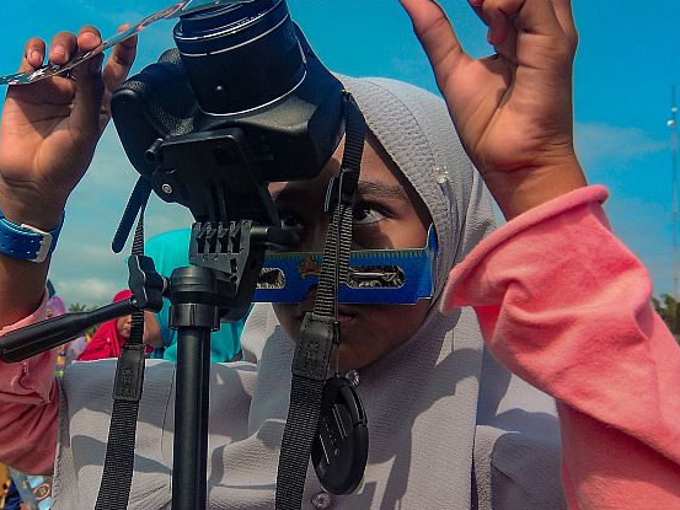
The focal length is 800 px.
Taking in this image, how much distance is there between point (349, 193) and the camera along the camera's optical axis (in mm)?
1076

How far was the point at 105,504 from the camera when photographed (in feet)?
3.56

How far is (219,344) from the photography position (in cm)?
274

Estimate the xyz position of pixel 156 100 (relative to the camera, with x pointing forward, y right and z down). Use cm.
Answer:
(103, -24, -20)

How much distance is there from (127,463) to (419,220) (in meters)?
0.60

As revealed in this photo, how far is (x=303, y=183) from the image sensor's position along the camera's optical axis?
1.28m

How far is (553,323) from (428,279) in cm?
33

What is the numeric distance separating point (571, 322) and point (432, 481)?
44 centimetres

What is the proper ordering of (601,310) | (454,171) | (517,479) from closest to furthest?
1. (601,310)
2. (517,479)
3. (454,171)

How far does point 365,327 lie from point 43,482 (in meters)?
2.99

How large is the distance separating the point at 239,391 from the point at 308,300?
0.37 m

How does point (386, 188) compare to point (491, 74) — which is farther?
point (386, 188)

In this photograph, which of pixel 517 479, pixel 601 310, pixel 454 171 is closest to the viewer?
pixel 601 310

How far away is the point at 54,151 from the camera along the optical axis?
4.49ft

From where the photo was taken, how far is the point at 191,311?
858 millimetres

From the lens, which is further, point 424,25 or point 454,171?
point 454,171

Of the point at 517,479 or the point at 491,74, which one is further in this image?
the point at 517,479

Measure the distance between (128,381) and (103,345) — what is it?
348 centimetres

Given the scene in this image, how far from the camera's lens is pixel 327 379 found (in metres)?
1.04

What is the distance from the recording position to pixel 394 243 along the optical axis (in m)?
1.30

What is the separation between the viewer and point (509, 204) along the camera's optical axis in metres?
0.97

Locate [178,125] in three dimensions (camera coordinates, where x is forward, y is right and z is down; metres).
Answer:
(1.02, -0.21, -0.17)

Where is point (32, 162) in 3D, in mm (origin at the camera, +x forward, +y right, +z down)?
(1396, -537, -161)
